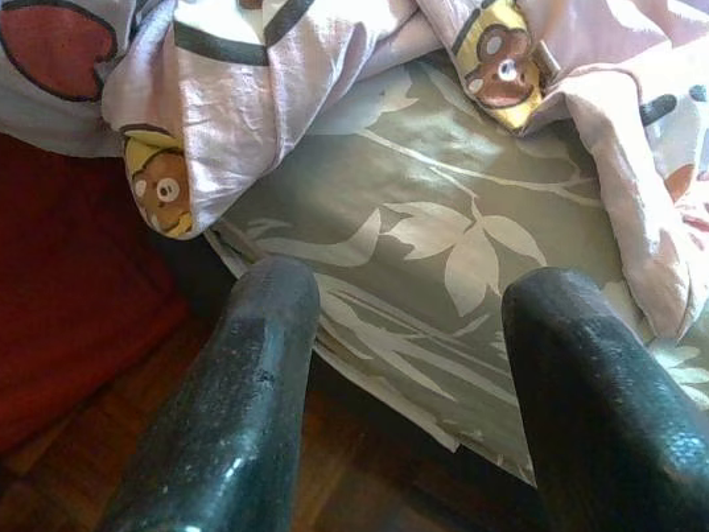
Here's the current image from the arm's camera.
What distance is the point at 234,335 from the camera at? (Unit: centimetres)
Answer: around 7.1 centimetres
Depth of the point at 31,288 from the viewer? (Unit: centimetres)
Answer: around 49.1 centimetres
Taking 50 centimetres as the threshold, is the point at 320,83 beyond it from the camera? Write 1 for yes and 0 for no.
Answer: 0
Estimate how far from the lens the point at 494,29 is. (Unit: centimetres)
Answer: around 29.0 centimetres
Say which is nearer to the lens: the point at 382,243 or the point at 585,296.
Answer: the point at 585,296
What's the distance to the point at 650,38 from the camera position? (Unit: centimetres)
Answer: around 29.4 centimetres
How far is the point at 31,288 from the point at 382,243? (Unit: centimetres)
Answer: around 35.9 centimetres
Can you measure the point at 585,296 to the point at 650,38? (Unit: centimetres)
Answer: around 28.1 centimetres
